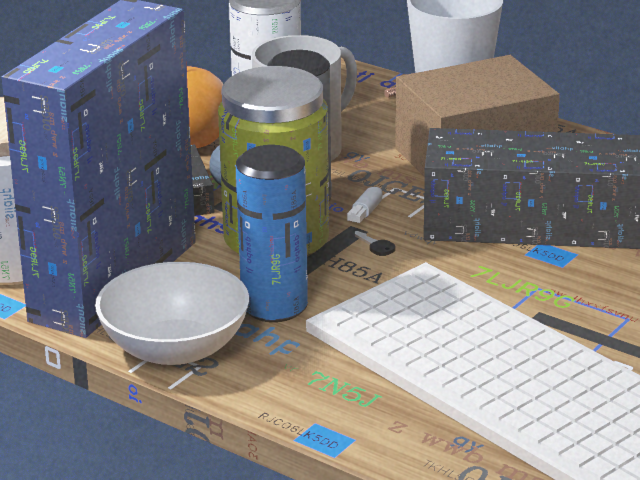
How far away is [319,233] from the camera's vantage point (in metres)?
1.58

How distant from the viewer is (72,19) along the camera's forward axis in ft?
12.72

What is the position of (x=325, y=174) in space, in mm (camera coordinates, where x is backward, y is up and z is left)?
(-1565, 54, -5)

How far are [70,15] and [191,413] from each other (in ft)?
8.51

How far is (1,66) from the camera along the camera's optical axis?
12.074 ft

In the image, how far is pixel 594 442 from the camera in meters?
1.32

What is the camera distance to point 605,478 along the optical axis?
1.29 meters

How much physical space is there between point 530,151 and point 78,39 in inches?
15.58

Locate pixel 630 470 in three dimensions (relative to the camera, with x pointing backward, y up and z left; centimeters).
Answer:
(-129.6, -15.7, -21.1)

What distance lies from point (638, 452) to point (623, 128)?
7.058 feet

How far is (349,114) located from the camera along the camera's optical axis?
182.2cm

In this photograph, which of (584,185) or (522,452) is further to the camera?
(584,185)

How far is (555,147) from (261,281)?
0.29 m

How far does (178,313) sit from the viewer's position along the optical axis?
4.912ft

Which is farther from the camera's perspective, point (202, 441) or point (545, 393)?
point (202, 441)

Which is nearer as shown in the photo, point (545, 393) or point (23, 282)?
point (545, 393)

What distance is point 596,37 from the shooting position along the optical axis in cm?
376.4
